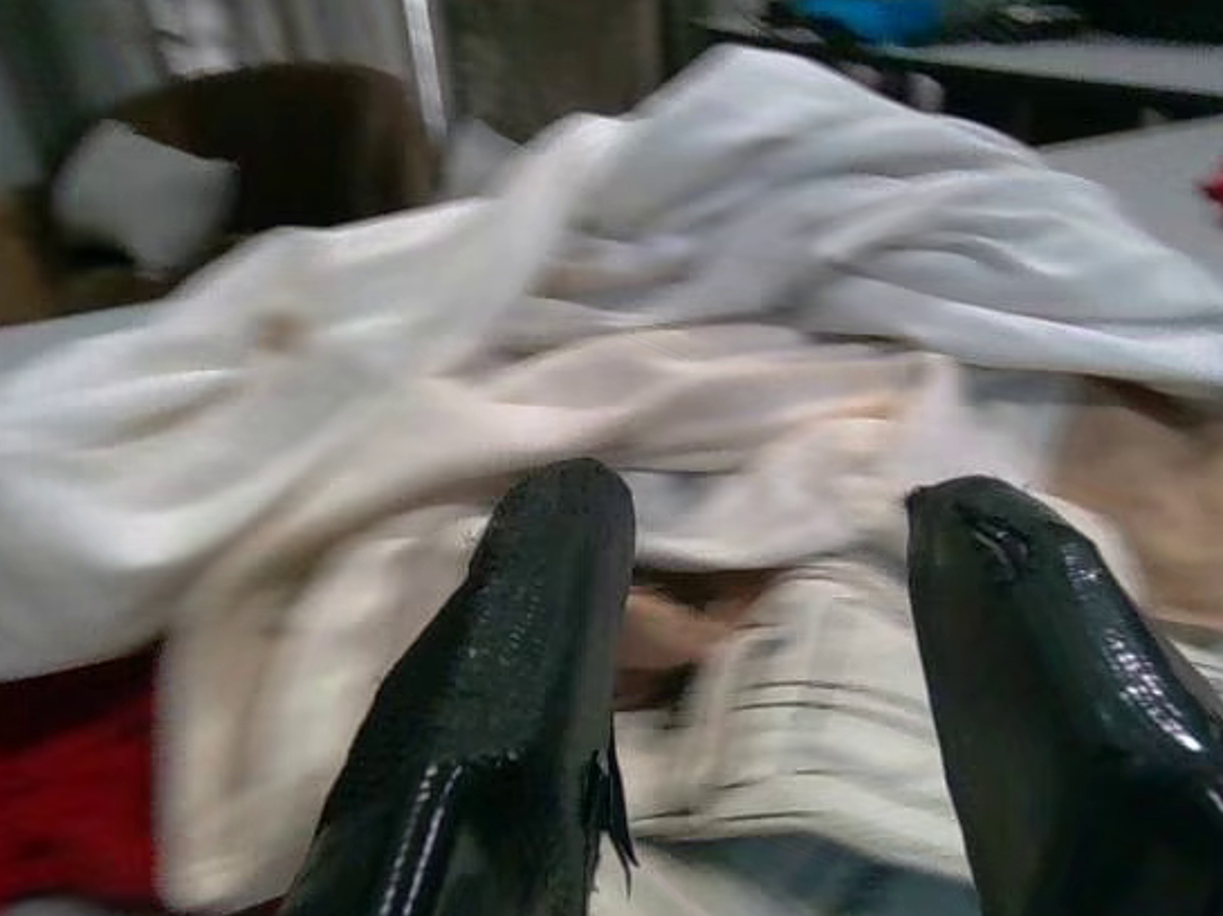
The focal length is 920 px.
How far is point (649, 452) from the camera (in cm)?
25.6
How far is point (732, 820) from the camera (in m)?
0.175
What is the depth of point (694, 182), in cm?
28.1
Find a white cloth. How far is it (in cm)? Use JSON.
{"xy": [236, 474], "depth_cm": 23.2}
